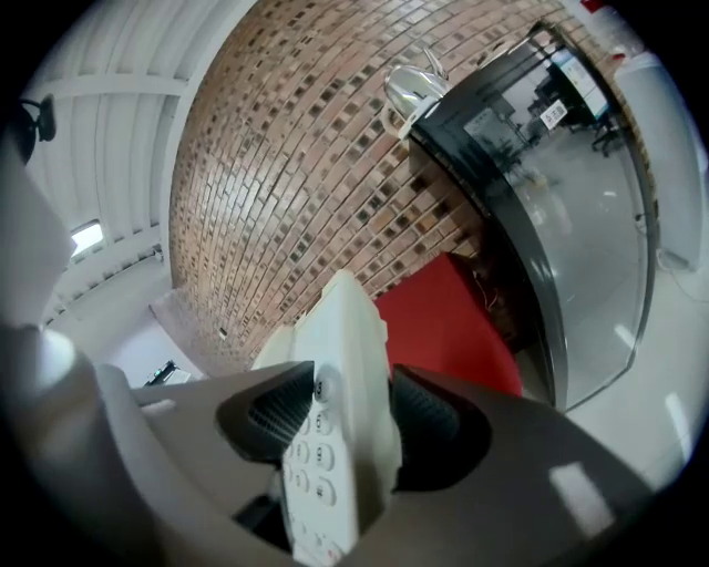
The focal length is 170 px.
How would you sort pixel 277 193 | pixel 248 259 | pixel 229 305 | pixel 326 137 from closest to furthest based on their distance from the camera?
pixel 326 137 → pixel 277 193 → pixel 248 259 → pixel 229 305

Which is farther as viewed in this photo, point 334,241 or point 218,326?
point 218,326

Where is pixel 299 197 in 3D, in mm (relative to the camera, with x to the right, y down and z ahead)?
(-238, -353, 648)

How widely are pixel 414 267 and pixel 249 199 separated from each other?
848 mm

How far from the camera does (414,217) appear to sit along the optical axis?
0.58 m

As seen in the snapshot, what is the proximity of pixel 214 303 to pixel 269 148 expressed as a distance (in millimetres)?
1471

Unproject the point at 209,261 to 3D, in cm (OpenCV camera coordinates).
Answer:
(-110.4, -14.2, 102.6)

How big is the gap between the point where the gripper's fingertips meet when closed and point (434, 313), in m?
0.46

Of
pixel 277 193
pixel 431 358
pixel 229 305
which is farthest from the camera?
pixel 229 305

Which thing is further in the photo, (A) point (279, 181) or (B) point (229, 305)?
(B) point (229, 305)

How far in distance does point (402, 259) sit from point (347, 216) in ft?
0.94

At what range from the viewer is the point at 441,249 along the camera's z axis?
2.003ft

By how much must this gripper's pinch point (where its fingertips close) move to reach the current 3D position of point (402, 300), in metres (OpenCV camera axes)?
(0.194, 0.027, 0.544)

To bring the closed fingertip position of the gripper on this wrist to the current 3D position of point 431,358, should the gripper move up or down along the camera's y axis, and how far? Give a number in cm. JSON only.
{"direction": "down", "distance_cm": 15.7}

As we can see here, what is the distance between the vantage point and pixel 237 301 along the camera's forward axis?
1.15 meters

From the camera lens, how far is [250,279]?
3.210 feet

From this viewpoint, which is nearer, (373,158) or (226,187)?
(373,158)

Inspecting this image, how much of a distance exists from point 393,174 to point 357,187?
0.14 metres

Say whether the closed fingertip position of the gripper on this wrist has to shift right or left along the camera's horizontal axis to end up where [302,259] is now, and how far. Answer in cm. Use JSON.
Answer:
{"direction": "left", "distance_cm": 25.3}

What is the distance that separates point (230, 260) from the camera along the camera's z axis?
949 mm

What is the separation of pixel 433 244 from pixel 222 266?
4.324 feet

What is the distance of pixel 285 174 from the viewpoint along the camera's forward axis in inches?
23.90

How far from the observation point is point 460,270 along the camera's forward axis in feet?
1.74

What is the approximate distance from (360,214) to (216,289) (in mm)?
1359

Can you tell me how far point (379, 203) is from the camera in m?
0.59

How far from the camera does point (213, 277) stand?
3.630 ft

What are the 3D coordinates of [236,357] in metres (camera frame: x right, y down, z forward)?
(-1.607, 1.032, 1.858)
